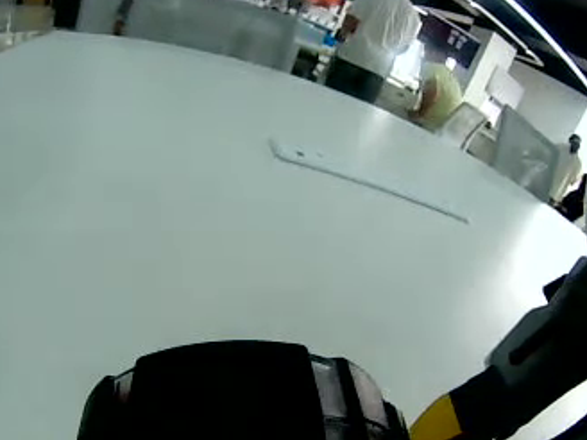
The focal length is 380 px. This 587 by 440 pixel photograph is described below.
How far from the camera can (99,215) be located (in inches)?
8.26

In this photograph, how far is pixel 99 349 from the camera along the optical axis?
141mm

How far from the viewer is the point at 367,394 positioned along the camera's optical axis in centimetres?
7.5

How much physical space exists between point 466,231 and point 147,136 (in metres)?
0.345

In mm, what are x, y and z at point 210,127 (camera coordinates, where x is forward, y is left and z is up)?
(372, 82, 95)

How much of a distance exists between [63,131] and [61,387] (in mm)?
240

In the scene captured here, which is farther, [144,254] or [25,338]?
[144,254]

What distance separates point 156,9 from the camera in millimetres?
922

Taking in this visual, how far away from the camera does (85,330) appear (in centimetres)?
14.5

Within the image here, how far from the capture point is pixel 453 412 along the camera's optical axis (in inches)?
5.40

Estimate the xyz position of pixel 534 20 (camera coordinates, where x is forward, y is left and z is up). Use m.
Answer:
(3.616, -3.058, 2.650)

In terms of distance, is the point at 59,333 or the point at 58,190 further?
the point at 58,190

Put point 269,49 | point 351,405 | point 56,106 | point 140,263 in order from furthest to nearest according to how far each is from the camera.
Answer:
point 269,49, point 56,106, point 140,263, point 351,405

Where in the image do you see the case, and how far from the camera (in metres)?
[231,421], 0.060 metres

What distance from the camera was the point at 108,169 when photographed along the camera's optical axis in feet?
0.828

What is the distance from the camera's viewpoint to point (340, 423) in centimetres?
6.6

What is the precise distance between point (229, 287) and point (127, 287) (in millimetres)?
55

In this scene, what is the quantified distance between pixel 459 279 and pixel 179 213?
0.753 ft
